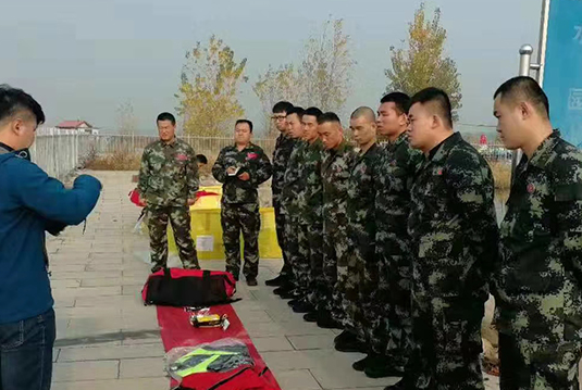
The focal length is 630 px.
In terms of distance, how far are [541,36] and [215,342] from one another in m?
3.12

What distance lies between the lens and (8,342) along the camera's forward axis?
2376 millimetres

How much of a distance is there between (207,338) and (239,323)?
51cm

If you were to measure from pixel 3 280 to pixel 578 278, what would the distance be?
2145 millimetres

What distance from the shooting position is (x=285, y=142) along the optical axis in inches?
273

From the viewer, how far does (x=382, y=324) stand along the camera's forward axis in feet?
14.2

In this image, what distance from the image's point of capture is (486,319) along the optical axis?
210 inches

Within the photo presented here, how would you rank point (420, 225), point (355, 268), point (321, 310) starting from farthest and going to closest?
1. point (321, 310)
2. point (355, 268)
3. point (420, 225)

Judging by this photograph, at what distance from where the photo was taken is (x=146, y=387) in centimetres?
406

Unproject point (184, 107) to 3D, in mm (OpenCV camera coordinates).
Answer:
(-5015, -4135, 30094)

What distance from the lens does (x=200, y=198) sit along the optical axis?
359 inches

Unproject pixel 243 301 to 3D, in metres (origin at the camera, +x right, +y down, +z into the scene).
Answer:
(-0.49, 1.08, 6.40)

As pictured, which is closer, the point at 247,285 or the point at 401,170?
the point at 401,170

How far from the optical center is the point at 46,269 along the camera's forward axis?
8.45 feet

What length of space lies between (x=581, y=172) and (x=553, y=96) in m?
2.05

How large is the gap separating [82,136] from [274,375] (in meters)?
23.0

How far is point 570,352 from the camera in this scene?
7.59 feet

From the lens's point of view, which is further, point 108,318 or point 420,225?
point 108,318

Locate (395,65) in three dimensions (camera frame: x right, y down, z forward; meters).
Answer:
(5.13, -6.35, 31.38)

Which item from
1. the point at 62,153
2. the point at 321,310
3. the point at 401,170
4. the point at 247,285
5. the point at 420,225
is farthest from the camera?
the point at 62,153

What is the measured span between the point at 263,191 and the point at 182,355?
10249mm

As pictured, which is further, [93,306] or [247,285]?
[247,285]

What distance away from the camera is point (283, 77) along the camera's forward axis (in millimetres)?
29846
